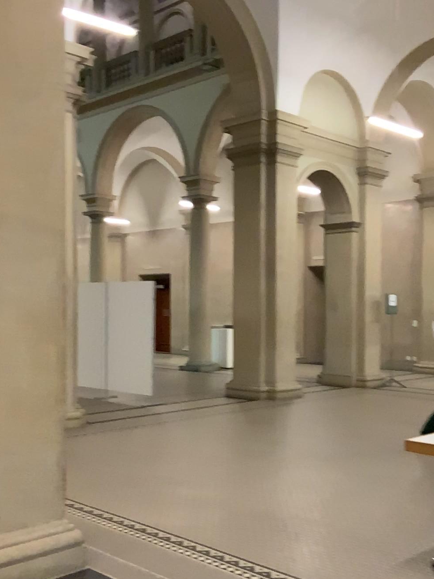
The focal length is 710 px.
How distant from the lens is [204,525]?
463cm

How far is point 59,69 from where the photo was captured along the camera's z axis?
4.14 meters

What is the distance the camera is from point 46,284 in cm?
402

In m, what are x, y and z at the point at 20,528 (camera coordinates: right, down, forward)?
(-1.09, 1.33, 3.92)

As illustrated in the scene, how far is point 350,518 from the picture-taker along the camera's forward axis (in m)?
4.77

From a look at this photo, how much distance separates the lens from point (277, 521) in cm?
472

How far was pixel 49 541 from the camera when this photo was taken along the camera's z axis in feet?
12.9

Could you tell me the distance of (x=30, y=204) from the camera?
398 cm

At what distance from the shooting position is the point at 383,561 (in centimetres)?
403

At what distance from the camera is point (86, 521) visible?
464 cm
